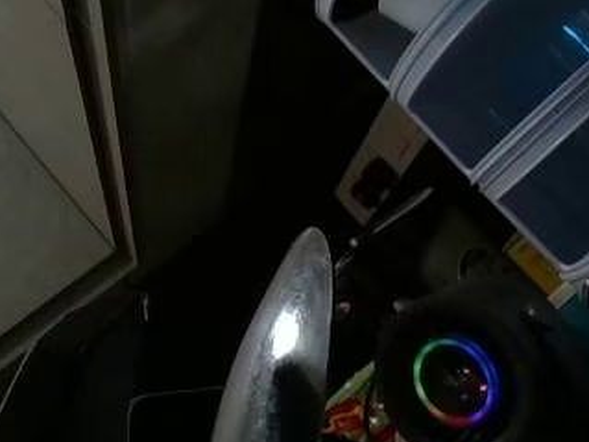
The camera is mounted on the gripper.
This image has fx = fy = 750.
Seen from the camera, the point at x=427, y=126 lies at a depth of 58.5 cm.
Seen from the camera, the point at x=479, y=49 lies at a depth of 54.1 cm.
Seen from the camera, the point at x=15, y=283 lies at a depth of 103.7 cm.
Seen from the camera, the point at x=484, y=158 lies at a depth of 54.4 cm.
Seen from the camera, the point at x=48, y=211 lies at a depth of 106.0 cm.
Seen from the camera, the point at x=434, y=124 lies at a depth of 57.8 cm.
